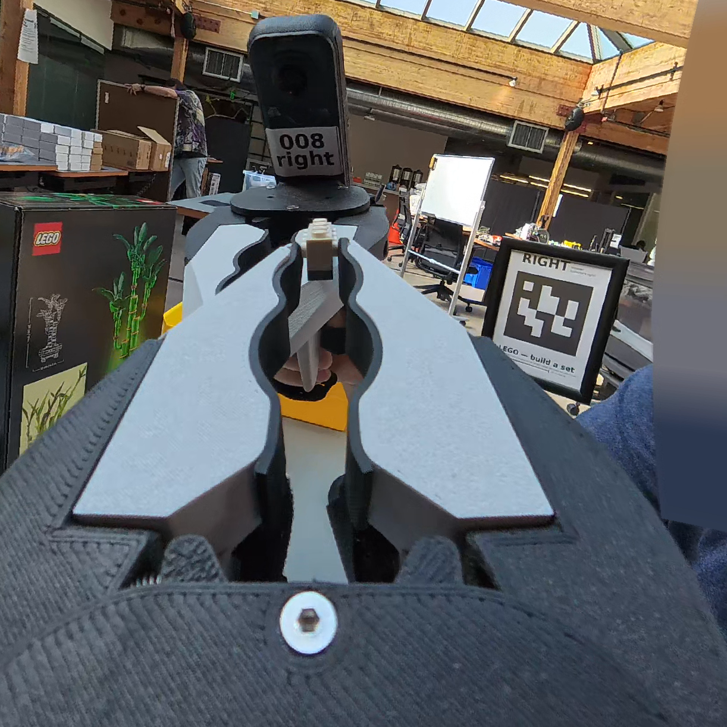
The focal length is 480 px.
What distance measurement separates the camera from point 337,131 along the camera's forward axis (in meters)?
0.233

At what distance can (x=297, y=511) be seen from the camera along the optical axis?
0.513 m

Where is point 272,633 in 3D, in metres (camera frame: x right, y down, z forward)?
(-0.010, 0.027, 0.054)

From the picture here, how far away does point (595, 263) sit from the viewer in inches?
38.48

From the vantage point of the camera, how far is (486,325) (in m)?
1.135

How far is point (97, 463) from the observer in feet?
0.234

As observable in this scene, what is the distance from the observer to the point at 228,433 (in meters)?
0.077

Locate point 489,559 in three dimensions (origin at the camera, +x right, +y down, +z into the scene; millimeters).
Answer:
(15, 23, 66)

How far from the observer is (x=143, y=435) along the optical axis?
0.248 feet

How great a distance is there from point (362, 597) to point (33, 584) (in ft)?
0.129

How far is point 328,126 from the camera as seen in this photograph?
23.1 centimetres

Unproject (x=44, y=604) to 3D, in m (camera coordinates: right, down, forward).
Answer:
(-0.037, 0.027, 0.058)

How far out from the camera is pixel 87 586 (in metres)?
0.059
